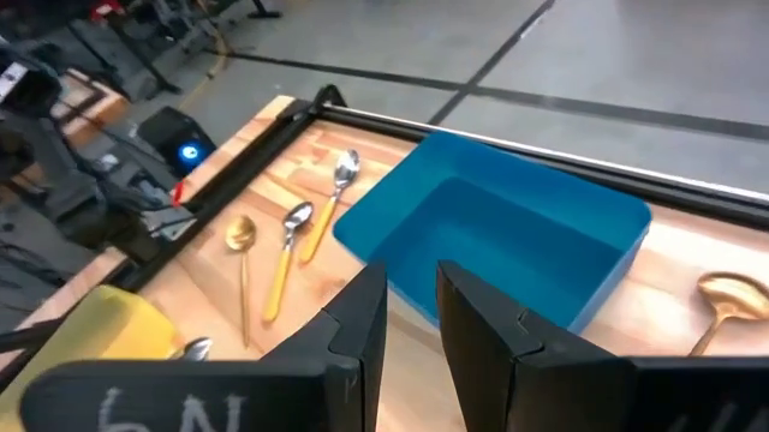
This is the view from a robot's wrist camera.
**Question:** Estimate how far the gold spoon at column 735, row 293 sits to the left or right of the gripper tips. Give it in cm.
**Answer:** Right by 26 centimetres.

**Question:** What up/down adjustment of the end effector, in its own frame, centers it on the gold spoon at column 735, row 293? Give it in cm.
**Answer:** Down by 11 centimetres.

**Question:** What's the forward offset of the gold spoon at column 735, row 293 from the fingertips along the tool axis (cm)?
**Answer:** Approx. 17 centimetres.

